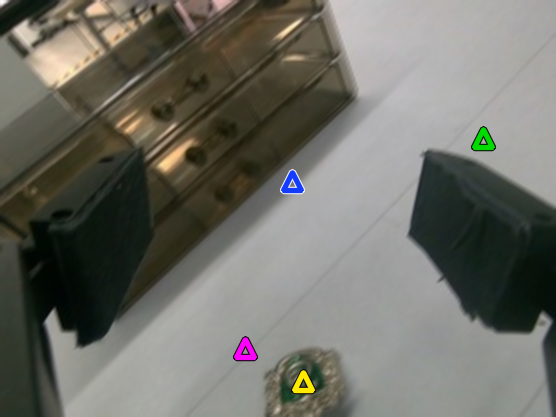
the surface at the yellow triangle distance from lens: 15.5 centimetres
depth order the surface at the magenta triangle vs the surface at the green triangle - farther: The surface at the green triangle
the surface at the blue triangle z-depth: 25.1 centimetres
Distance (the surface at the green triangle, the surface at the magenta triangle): 16.9 centimetres
